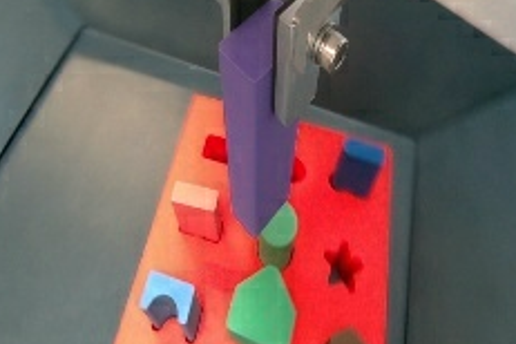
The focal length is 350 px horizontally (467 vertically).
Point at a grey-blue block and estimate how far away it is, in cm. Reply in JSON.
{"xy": [164, 298], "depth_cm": 27.6}
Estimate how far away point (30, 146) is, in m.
0.44
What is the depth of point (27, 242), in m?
0.39
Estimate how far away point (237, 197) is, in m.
0.20
